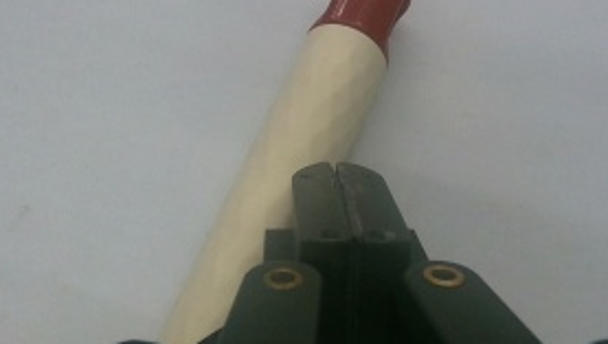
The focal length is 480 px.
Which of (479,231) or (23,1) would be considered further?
(23,1)

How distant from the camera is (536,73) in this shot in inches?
5.74

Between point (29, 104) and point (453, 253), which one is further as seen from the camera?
point (29, 104)

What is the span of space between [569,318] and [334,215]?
0.070 meters

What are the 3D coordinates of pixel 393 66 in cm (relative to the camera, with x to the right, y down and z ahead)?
(2.7, -3.1, 14.7)

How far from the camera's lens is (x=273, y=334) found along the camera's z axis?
2.36 inches

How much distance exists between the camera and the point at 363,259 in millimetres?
77

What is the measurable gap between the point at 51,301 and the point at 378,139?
9.5 centimetres

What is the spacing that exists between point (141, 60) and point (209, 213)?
5.6 cm

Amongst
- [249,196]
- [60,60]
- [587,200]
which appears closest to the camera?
[249,196]

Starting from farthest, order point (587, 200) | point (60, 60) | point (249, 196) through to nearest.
point (60, 60) → point (587, 200) → point (249, 196)

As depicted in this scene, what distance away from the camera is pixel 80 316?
0.369ft

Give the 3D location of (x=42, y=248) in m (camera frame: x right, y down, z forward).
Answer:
(-0.067, 0.020, 0.120)

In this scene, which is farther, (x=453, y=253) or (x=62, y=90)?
(x=62, y=90)

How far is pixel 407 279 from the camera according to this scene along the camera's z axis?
7.1cm

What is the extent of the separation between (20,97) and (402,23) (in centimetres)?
11.8

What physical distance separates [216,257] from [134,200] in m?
0.036

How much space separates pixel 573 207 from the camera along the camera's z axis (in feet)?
0.412

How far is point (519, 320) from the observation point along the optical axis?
0.062 meters

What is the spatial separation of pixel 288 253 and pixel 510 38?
0.110m

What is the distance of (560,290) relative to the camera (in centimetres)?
11.5

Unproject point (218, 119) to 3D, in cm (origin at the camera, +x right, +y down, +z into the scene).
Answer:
(-2.4, -1.5, 13.8)

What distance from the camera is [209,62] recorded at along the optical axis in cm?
14.8
